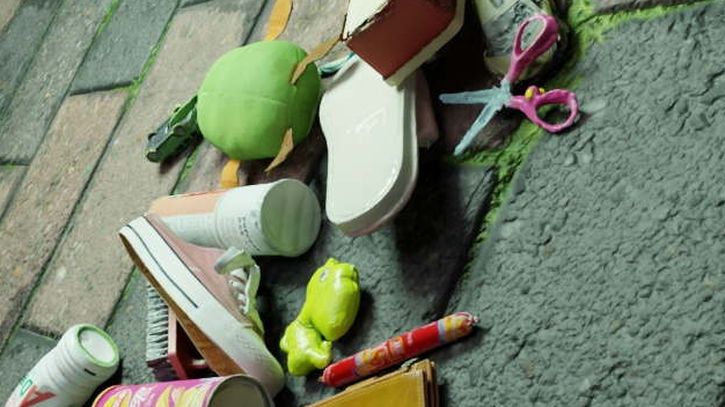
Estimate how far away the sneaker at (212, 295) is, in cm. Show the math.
Edges: (146, 213), (277, 395)
True span across the line of sight ≈ 20.3 cm
Span in pixels = √((277 - 146)² + (395 - 213)²) = 224 px
Focal length ≈ 1060 px
Depth = focal length · true span / span in pixels = 1060 · 20.3 / 224 = 96.1 cm
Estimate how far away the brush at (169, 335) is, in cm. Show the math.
Edges: (145, 284), (207, 376)
True span across the line of sight ≈ 10.9 cm
Span in pixels = √((207 - 145)² + (376 - 284)²) = 111 px
Depth = focal length · true span / span in pixels = 1060 · 10.9 / 111 = 104.1 cm
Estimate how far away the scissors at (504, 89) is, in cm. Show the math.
Edges: (454, 148), (577, 117)
True span across the line of sight ≈ 10.0 cm
Span in pixels = √((577 - 454)² + (148 - 117)²) = 127 px
Depth = focal length · true span / span in pixels = 1060 · 10.0 / 127 = 83.5 cm
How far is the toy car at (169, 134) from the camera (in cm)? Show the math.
Edges: (146, 158), (197, 111)
True span across the line of sight ≈ 8.3 cm
Span in pixels = √((197 - 146)² + (158 - 111)²) = 69 px
Depth = focal length · true span / span in pixels = 1060 · 8.3 / 69 = 127.5 cm
